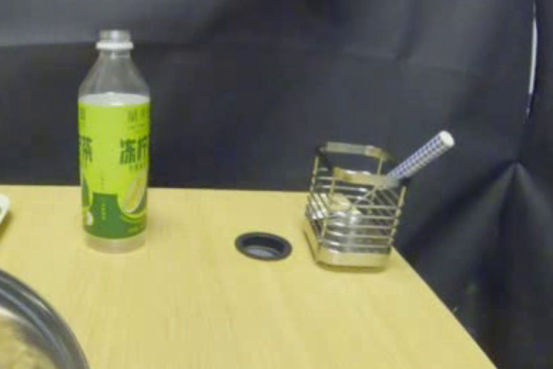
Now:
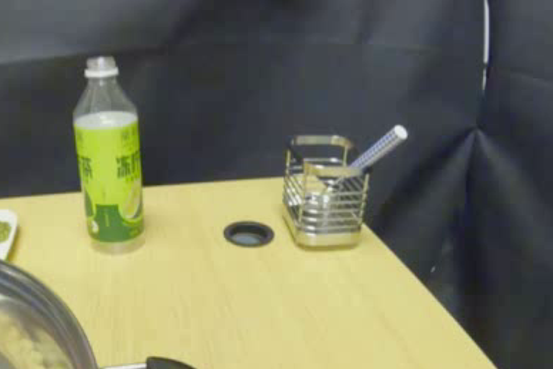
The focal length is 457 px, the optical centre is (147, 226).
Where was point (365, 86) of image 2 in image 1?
[403, 105]
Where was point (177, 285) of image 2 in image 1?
[171, 293]
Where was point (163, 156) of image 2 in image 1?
[178, 158]
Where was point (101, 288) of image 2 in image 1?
[91, 287]
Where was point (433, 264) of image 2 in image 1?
[458, 304]
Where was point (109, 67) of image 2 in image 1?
[123, 40]
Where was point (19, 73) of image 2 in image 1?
[37, 56]
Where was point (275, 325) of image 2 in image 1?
[280, 349]
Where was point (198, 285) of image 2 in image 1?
[202, 295]
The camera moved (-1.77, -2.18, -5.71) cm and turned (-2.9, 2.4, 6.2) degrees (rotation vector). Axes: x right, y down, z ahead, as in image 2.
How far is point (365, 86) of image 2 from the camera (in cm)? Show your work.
Match in image 1: (403, 105)
Lens distortion: too large to triangulate
Estimated depth ≈ 66.5 cm
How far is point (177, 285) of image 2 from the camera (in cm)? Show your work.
Match in image 1: (171, 293)
Lens distortion: too large to triangulate
Estimated depth ≈ 41.4 cm
